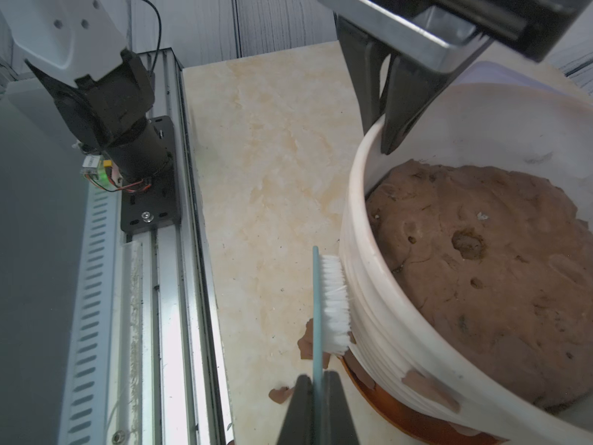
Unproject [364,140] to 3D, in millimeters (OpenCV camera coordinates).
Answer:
(40, -44, 144)

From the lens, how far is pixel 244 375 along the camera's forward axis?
0.805 ft

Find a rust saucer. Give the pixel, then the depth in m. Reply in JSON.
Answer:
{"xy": [396, 416], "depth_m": 0.204}

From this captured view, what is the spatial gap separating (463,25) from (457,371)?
0.108m

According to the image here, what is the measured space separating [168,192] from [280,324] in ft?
0.748

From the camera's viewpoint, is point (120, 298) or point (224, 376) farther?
point (120, 298)

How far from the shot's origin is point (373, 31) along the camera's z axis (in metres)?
0.100

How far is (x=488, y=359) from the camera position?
0.422 ft

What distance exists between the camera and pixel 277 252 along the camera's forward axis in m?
0.307

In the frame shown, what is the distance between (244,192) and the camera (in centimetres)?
35.7

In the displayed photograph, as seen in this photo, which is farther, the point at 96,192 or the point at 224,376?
the point at 96,192

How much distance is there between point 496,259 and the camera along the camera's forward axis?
0.158 metres

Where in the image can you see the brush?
[332, 305]

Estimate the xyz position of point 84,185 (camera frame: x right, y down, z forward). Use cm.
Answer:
(-30.2, -4.9, 38.1)

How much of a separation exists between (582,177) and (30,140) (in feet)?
2.271

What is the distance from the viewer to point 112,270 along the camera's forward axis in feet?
1.020

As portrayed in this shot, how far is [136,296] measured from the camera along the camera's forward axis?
290 millimetres

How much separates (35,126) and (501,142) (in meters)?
0.656

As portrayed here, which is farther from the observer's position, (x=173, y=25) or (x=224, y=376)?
(x=173, y=25)
